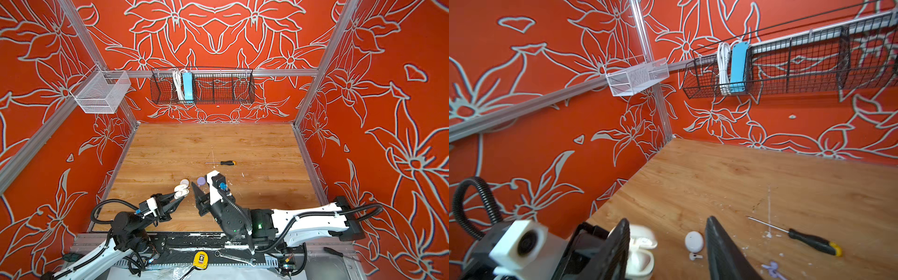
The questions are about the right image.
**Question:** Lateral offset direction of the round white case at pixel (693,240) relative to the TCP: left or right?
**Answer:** Right

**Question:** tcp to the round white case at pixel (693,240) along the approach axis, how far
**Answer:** 19.7 cm

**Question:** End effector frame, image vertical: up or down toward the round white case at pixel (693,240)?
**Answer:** Down

